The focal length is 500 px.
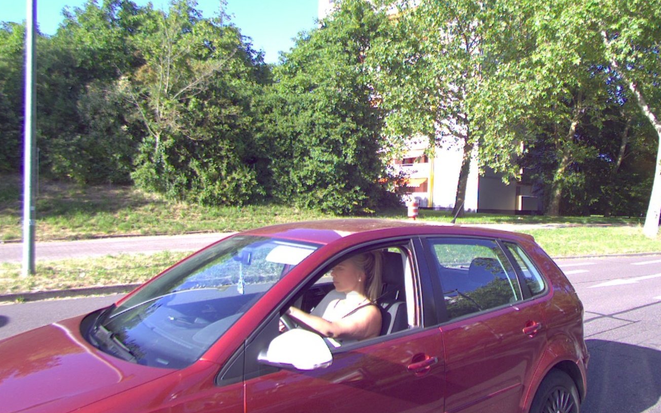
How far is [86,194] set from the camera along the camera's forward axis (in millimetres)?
18684

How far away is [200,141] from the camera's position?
843 inches

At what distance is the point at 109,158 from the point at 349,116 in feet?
33.4

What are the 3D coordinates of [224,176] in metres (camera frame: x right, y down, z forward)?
(-4.24, -1.16, 20.74)

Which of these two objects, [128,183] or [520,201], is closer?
[128,183]

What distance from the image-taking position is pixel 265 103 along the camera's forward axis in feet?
76.2

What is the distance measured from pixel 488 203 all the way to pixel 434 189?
5.37m

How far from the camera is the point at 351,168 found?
23606 millimetres

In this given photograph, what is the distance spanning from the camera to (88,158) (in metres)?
20.0

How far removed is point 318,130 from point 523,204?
3244 cm

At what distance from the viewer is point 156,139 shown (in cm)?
1994

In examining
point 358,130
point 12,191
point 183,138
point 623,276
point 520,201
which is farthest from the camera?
point 520,201

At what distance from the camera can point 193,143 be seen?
69.4 feet

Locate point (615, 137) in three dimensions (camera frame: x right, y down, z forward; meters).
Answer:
(22.24, -5.17, 37.61)

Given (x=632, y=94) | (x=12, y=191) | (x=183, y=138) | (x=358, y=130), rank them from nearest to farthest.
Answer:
1. (x=12, y=191)
2. (x=183, y=138)
3. (x=358, y=130)
4. (x=632, y=94)

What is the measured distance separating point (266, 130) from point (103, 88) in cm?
703

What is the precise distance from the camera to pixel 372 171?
77.7 ft

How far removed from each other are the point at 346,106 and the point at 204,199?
25.2 feet

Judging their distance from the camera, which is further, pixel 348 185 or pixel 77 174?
pixel 348 185

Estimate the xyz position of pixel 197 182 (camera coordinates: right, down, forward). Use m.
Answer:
(-5.22, -0.91, 20.39)

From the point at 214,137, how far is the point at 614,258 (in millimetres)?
15721

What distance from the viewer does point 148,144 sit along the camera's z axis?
19952mm

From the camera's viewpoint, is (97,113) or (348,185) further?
(348,185)
